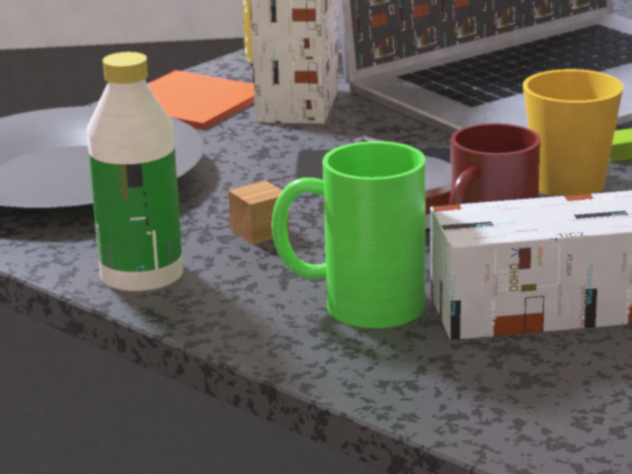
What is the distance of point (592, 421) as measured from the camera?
101.1cm

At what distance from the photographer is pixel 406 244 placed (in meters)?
1.113

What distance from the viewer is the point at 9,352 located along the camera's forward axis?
275.1cm

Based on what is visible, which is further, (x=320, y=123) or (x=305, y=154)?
(x=320, y=123)

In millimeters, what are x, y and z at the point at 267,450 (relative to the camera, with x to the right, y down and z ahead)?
(-72, 316, 2443)

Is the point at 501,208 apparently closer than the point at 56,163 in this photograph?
Yes

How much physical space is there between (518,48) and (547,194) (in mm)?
344

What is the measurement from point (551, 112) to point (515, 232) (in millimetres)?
220

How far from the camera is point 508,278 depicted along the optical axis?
1.098 metres

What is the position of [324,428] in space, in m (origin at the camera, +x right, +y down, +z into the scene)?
(0.005, 0.121, 1.043)

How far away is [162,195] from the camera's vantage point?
3.853 feet

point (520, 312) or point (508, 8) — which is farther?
point (508, 8)

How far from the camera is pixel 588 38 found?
5.478 ft

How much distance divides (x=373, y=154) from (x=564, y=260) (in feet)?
0.504

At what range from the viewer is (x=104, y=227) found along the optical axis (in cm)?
118.4

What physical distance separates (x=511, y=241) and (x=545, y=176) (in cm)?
25.2

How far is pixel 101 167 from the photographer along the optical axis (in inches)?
45.81
